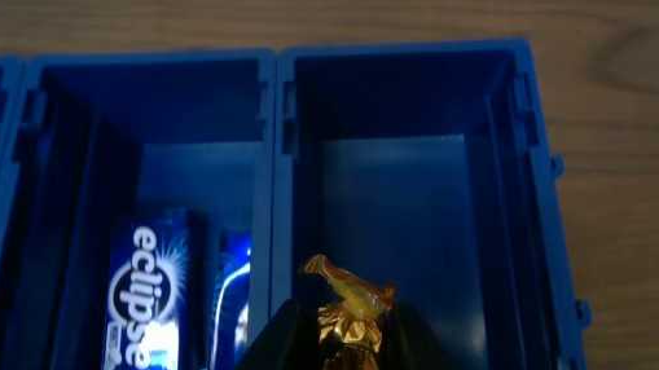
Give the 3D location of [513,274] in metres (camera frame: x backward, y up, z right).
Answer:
(-0.166, -0.036, 0.074)

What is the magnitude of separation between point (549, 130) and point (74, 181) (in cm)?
24.5

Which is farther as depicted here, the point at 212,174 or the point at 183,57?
the point at 212,174

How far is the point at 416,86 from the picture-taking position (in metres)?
0.189

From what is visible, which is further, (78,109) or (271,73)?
(78,109)

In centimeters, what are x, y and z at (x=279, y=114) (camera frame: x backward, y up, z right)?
(-16.3, 2.7, -1.9)

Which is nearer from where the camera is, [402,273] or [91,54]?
[91,54]

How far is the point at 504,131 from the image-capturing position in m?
0.172

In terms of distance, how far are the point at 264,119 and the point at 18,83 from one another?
0.100 metres

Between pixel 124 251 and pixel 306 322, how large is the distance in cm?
15.6

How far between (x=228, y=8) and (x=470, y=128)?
0.566ft

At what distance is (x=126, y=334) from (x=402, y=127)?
6.49 inches

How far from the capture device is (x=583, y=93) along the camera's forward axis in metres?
0.242

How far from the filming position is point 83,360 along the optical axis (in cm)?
18.9

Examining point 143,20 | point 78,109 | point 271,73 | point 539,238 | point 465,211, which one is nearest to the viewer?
point 539,238

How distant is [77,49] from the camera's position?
27.3cm

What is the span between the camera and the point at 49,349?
0.578 ft

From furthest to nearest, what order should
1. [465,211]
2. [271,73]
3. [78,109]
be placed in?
[465,211], [78,109], [271,73]

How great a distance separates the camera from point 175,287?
7.94 inches

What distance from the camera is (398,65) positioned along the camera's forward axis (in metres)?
0.175

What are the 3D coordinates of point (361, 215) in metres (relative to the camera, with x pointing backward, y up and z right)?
(-0.226, -0.016, 0.018)

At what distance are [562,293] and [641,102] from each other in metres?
0.174

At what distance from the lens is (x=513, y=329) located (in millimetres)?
167
